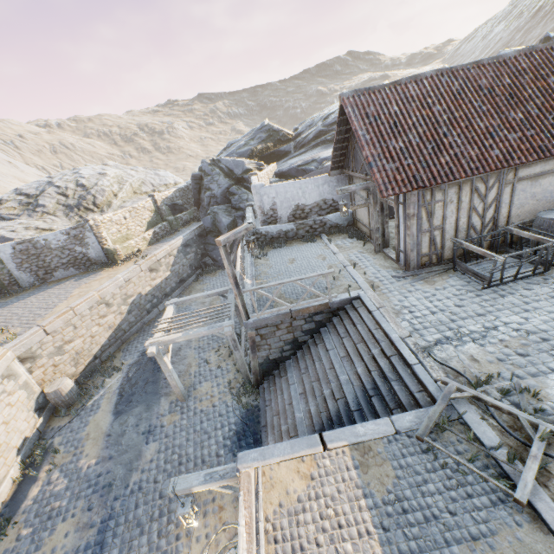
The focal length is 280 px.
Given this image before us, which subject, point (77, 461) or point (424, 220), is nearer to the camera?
point (424, 220)

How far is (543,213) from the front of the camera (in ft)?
29.6

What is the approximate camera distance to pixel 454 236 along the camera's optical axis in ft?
30.9

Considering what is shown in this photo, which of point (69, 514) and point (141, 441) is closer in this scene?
point (69, 514)

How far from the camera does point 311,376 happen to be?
348 inches

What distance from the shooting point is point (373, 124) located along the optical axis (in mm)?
9234

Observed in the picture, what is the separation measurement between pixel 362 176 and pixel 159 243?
15.8 metres

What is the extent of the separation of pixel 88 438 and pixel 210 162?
21.6 m

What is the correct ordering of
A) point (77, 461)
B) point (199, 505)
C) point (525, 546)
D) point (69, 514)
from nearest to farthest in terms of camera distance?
point (525, 546) → point (199, 505) → point (69, 514) → point (77, 461)

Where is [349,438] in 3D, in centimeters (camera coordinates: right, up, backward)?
(138, -308, -529)

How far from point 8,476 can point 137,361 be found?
18.8ft

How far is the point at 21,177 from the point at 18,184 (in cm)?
738

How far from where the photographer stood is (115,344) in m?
15.5

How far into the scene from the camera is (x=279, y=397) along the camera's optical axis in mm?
9508

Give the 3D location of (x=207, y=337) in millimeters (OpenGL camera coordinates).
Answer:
(-3716, -3209, -14773)

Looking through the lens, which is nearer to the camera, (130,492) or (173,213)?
(130,492)

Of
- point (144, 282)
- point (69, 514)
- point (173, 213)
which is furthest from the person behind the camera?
point (173, 213)

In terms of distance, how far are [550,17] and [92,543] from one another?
115810 millimetres

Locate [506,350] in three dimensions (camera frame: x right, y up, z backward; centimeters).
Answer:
(517, -164, -623)

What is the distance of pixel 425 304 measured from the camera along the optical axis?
8.21m

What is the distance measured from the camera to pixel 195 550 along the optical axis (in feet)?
22.7

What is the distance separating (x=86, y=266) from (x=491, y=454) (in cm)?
2200

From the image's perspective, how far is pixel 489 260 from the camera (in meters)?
9.24
